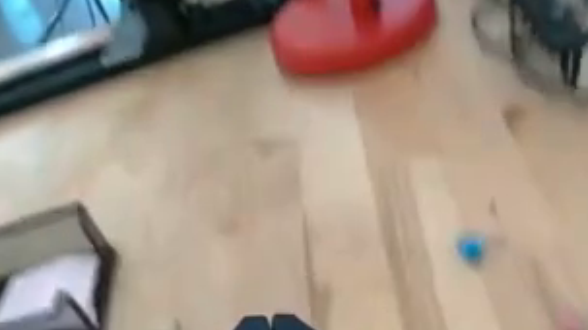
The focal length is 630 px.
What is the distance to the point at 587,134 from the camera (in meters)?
0.405

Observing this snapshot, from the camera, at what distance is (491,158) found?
41.4 centimetres

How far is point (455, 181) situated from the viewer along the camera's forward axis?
405 mm

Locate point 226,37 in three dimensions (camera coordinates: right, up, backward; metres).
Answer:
(-0.074, 0.132, -0.674)

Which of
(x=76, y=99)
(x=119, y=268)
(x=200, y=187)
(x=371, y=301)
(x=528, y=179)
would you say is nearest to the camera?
(x=371, y=301)

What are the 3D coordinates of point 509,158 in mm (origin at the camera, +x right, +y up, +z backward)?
(130, 3, -409)

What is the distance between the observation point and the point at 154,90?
63.4 cm

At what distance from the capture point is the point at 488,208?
1.247 feet

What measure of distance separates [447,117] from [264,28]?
267 mm

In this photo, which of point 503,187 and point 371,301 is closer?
point 371,301

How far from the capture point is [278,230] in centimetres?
41.8

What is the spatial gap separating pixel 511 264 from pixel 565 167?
8.0 centimetres

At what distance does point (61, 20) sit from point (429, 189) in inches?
143.68

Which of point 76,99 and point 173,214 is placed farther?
point 76,99

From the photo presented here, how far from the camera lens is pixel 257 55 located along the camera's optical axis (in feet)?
2.043

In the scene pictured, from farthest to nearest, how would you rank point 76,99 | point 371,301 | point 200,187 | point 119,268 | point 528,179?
point 76,99
point 200,187
point 119,268
point 528,179
point 371,301

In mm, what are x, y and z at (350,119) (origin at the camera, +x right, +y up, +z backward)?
(40, 33, -493)

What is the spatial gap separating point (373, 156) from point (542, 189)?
0.112 metres

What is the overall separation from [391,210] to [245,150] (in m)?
0.148

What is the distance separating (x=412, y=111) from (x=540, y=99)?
83 millimetres

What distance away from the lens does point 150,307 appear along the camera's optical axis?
0.394m

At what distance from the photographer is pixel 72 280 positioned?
0.412 m

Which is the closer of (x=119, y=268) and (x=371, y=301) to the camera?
(x=371, y=301)
